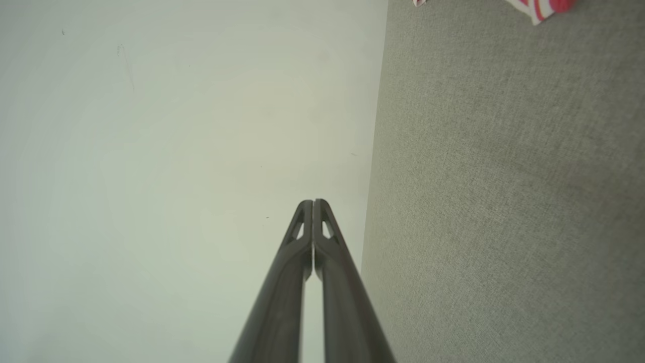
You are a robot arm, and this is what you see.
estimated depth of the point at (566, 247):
0.125 m
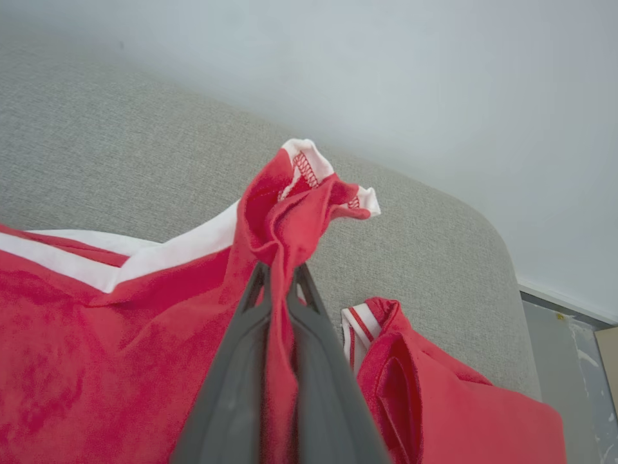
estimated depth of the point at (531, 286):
0.765 m
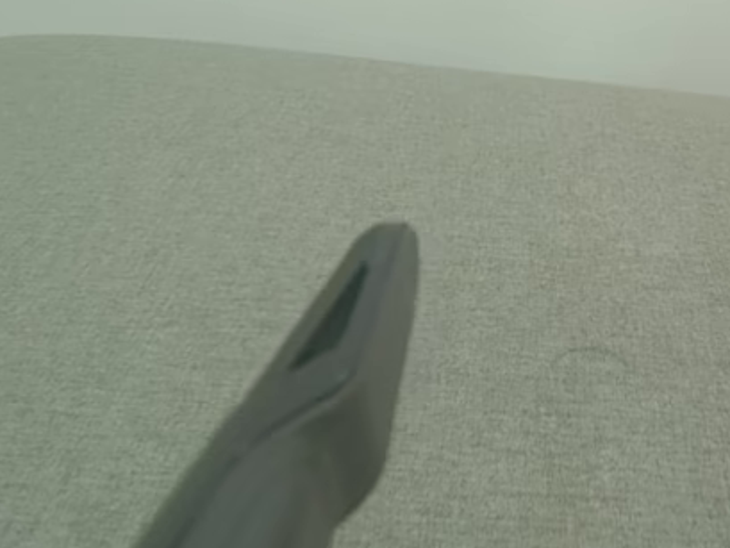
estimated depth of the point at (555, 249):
0.315 m
